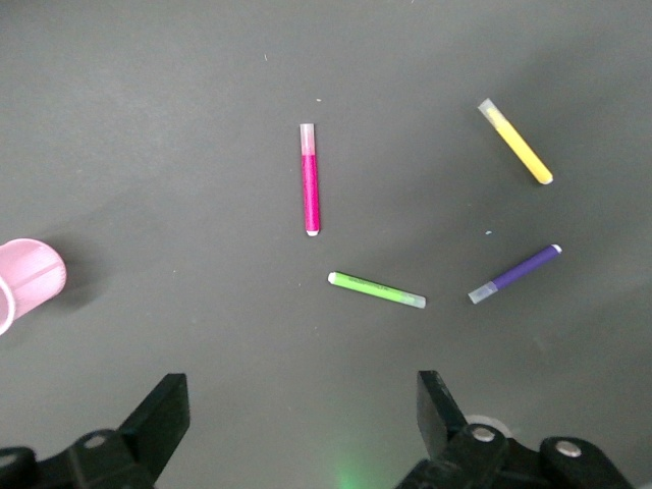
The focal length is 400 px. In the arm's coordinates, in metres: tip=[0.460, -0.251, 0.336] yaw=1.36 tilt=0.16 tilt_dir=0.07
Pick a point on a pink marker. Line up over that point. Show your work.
Pink marker: pixel (309, 160)
Going straight down, the gripper lands at: (307, 233)
Gap right in the image ≈ 0.005 m
Gap up in the image ≈ 0.088 m
Image right, in the arm's axes = (cos(yaw), sin(yaw)) = (cos(1.36), sin(1.36)) = (0.209, 0.978)
Image up, in the arm's axes = (-sin(yaw), cos(yaw)) = (-0.978, 0.209)
Move = gap right * image right + gap up * image up = 0.005 * (0.209, 0.978) + 0.088 * (-0.978, 0.209) = (-0.085, 0.023) m
New position = tip + move = (0.460, -0.251) + (-0.085, 0.023) = (0.375, -0.228) m
Length of the move = sqrt((-0.085)^2 + 0.023^2) = 0.088 m
Lined up to begin with (within 0.02 m)? 0.088 >= 0.02, so no
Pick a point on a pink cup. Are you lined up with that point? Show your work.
Pink cup: pixel (33, 269)
Going straight down, the gripper lands at: (307, 233)
Gap right in the image ≈ -0.309 m
Gap up in the image ≈ -0.021 m
Image right, in the arm's axes = (cos(yaw), sin(yaw)) = (cos(1.36), sin(1.36)) = (0.209, 0.978)
Image up, in the arm's axes = (-sin(yaw), cos(yaw)) = (-0.978, 0.209)
Move = gap right * image right + gap up * image up = -0.309 * (0.209, 0.978) + (-0.021) * (-0.978, 0.209) = (-0.044, -0.307) m
New position = tip + move = (0.460, -0.251) + (-0.044, -0.307) = (0.416, -0.558) m
Length of the move = sqrt((-0.044)^2 + (-0.307)^2) = 0.310 m
Lined up (within 0.02 m)? 0.310 >= 0.02, so no
